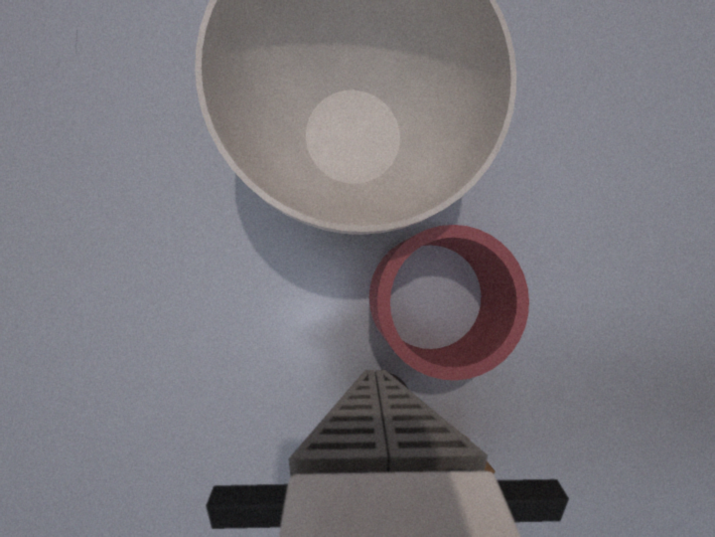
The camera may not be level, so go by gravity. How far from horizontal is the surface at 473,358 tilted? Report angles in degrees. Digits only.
89

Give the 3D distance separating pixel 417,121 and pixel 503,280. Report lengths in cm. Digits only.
12

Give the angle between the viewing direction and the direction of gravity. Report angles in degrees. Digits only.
4

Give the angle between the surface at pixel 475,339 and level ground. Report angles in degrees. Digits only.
90

